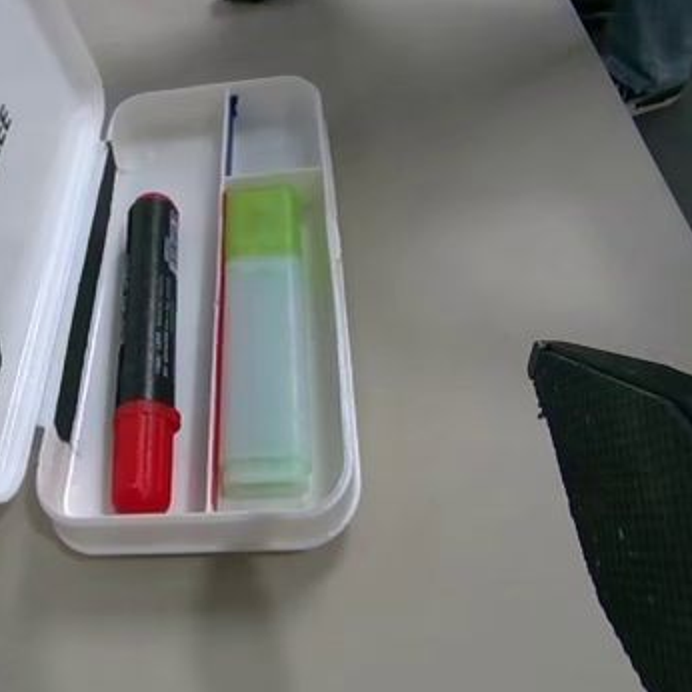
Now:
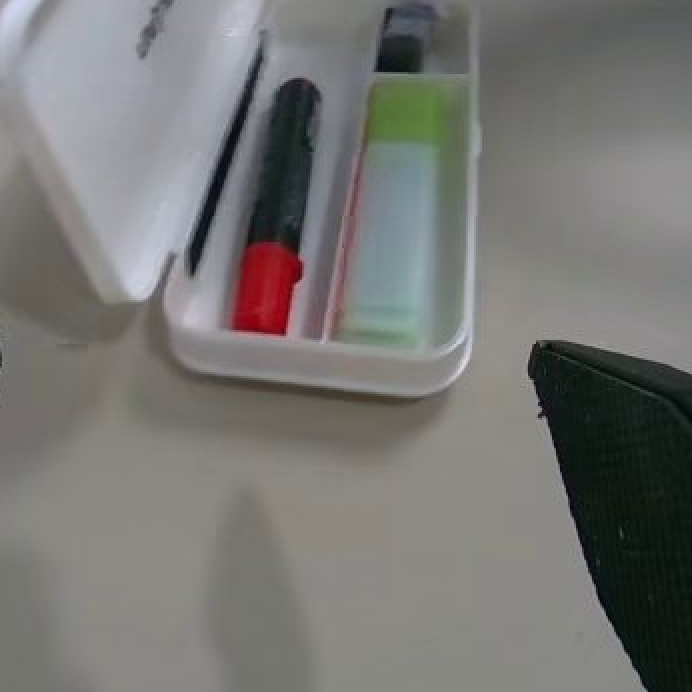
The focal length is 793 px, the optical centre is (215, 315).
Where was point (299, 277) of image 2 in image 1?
[176, 429]
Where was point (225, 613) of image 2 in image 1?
out of view
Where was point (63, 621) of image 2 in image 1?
out of view
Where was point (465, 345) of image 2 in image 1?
[353, 483]
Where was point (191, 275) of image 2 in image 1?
[66, 439]
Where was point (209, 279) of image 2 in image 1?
[86, 442]
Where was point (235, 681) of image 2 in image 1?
out of view
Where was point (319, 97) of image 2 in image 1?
[174, 210]
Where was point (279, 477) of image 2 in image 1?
[186, 660]
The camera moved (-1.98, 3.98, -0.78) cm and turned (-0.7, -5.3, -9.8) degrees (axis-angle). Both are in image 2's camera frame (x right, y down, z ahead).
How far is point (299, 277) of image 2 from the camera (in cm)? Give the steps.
Match in image 1: (176, 429)
Lens distortion: small
With the camera's turn undone = (176, 429) rotated by (0.7, 5.3, 9.8) degrees = (231, 417)
Shift in y = 417 - 277 = 140 px
Pixels from centre = 417 - 315 = 102 px
Depth = (focal length * move down - pixels from centre * move ahead) / shift = (793 * 3.98 - 102 * (-0.78)) / 140 = (3156.14 - (-79.56)) / 140 = 3235.7 / 140 = 23.1 cm
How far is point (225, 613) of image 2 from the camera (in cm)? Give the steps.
Match in image 1: out of view, so can't triangulate
Depth by eye: about 18.0 cm
